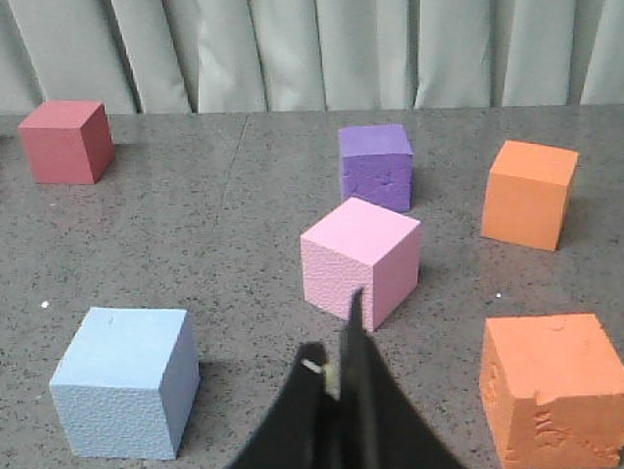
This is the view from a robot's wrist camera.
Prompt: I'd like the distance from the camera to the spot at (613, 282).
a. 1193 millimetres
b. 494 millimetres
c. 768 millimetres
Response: b. 494 millimetres

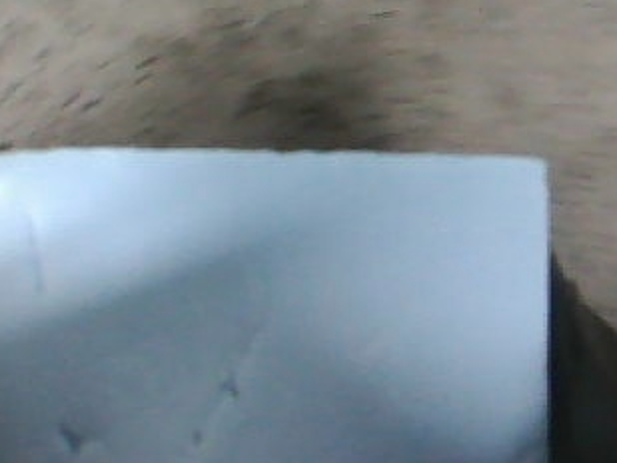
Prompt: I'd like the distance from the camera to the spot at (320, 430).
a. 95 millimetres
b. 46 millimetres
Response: a. 95 millimetres

